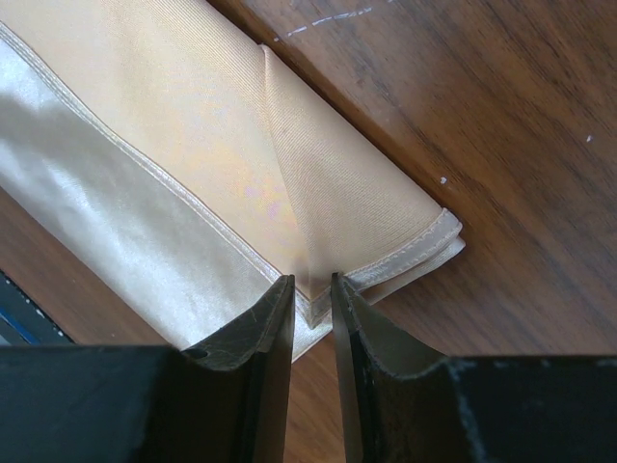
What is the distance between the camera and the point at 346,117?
121 mm
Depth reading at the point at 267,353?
74 mm
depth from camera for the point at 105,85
157 mm
